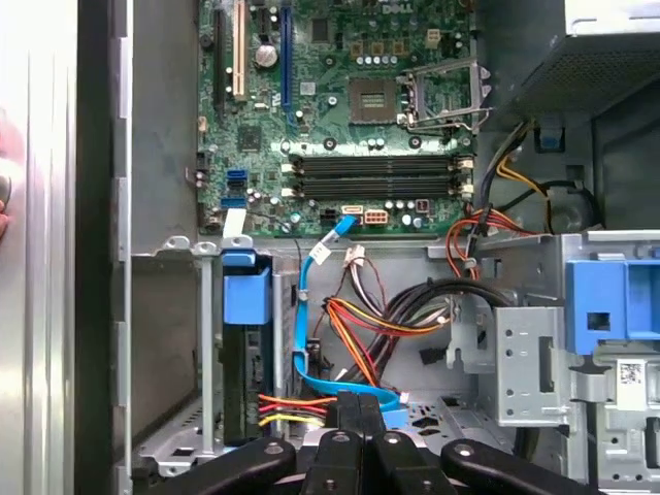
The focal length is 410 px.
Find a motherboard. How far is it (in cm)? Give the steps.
Pixel: (340, 105)
Edges: (199, 118), (486, 118)
Size in pixels = 486 − 199 = 287 px
True size ≈ 25.1 cm
Depth = focal length × true size / size in pixels = 410 × 25.1 / 287 = 35.9 cm
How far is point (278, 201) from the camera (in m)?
0.365
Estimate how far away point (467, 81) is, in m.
0.361
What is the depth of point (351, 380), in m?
0.301
